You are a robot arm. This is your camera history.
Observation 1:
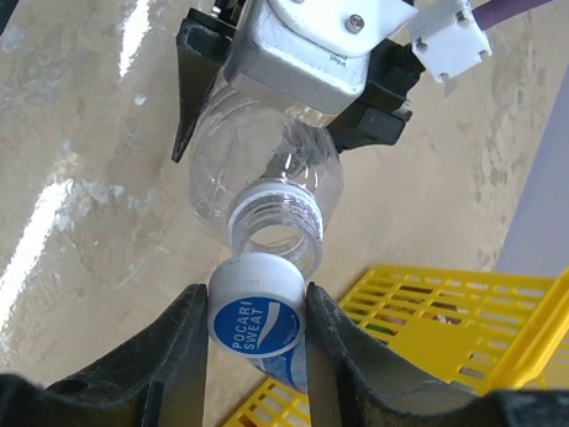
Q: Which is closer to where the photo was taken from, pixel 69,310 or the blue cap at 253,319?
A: blue cap at 253,319
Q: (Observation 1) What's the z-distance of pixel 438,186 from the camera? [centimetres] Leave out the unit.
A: 65.2
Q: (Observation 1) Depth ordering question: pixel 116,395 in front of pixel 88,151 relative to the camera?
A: Yes
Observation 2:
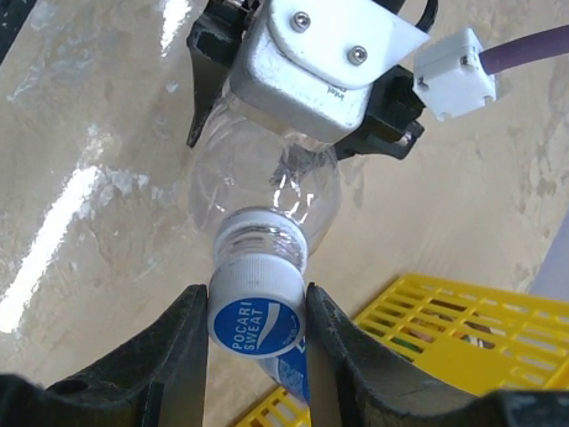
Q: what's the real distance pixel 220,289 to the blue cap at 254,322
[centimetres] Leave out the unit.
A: 1.3
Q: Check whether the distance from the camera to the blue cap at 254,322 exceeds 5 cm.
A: Yes
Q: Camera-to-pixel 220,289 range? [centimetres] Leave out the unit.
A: 13.4
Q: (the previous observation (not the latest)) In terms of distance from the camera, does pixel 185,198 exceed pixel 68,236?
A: Yes
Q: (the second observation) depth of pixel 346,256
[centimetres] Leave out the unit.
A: 51.4
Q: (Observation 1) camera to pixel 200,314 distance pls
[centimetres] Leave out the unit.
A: 12.1
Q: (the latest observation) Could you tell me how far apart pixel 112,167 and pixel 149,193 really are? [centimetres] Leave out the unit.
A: 3.6
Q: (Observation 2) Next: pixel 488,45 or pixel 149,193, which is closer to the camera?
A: pixel 149,193
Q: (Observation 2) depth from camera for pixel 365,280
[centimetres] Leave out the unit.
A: 53.6
